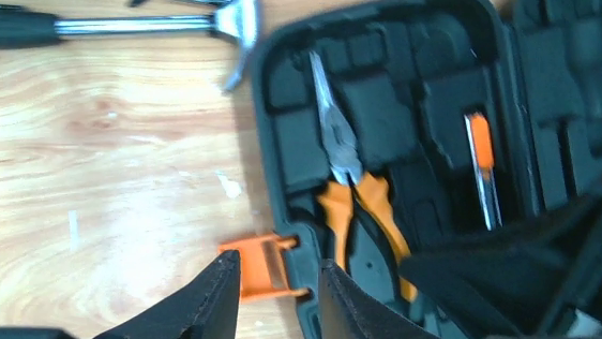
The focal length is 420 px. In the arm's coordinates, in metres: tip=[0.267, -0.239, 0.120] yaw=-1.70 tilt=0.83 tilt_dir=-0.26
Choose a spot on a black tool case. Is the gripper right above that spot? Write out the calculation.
Black tool case: pixel (417, 60)
Where the gripper would land: (256, 237)
Gap right in the picture ≈ 0.088 m
Gap up in the picture ≈ 0.103 m
Picture right, in the arm's axes = (cos(yaw), sin(yaw)) = (cos(-1.70), sin(-1.70)) = (-0.129, -0.992)
Picture up, in the arm's axes = (-sin(yaw), cos(yaw)) = (0.992, -0.129)
Move = gap right × picture right + gap up × picture up = 0.088 × (-0.129, -0.992) + 0.103 × (0.992, -0.129) = (0.091, -0.101) m
New position = tip + move = (0.267, -0.239) + (0.091, -0.101) = (0.358, -0.340) m
Distance to move = √(0.091² + (-0.101)²) = 0.136 m
Lined up (within 0.02 m)? 0.136 ≥ 0.02, so no
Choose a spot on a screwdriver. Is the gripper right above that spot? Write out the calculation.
Screwdriver: pixel (477, 121)
Where the gripper would land: (256, 237)
Gap right in the picture ≈ 0.121 m
Gap up in the picture ≈ 0.069 m
Picture right, in the arm's axes = (cos(yaw), sin(yaw)) = (cos(-1.70), sin(-1.70)) = (-0.129, -0.992)
Picture up, in the arm's axes = (-sin(yaw), cos(yaw)) = (0.992, -0.129)
Move = gap right × picture right + gap up × picture up = 0.121 × (-0.129, -0.992) + 0.069 × (0.992, -0.129) = (0.053, -0.129) m
New position = tip + move = (0.267, -0.239) + (0.053, -0.129) = (0.320, -0.368) m
Distance to move = √(0.053² + (-0.129)²) = 0.139 m
Lined up (within 0.02 m)? 0.139 ≥ 0.02, so no
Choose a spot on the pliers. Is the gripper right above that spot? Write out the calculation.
Pliers: pixel (352, 182)
Where the gripper would land: (256, 237)
Gap right in the picture ≈ 0.052 m
Gap up in the picture ≈ 0.033 m
Picture right, in the arm's axes = (cos(yaw), sin(yaw)) = (cos(-1.70), sin(-1.70)) = (-0.129, -0.992)
Picture up, in the arm's axes = (-sin(yaw), cos(yaw)) = (0.992, -0.129)
Move = gap right × picture right + gap up × picture up = 0.052 × (-0.129, -0.992) + 0.033 × (0.992, -0.129) = (0.026, -0.056) m
New position = tip + move = (0.267, -0.239) + (0.026, -0.056) = (0.293, -0.295) m
Distance to move = √(0.026² + (-0.056)²) = 0.062 m
Lined up (within 0.02 m)? 0.062 ≥ 0.02, so no
